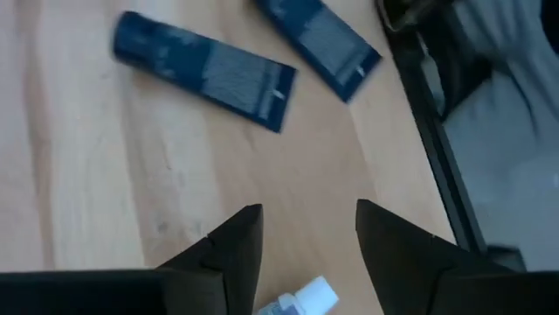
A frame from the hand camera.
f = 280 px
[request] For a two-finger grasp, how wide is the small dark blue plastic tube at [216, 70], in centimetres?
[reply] 3.2cm
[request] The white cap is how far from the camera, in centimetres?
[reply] 13.9cm
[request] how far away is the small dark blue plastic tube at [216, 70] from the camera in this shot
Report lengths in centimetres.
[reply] 15.7cm
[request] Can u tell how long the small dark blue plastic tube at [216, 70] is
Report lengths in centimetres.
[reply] 10.0cm
